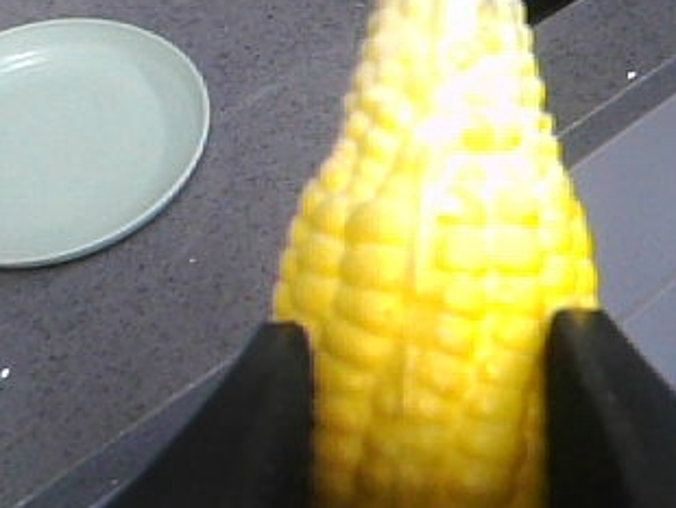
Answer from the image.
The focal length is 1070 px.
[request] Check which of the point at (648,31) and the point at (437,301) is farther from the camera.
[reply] The point at (648,31)
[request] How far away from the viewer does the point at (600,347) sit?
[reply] 10.6 centimetres
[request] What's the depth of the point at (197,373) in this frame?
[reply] 59.8 centimetres
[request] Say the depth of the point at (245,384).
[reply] 10.2 centimetres
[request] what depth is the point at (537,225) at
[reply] 11.6 centimetres
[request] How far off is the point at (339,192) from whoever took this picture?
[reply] 12.1 centimetres
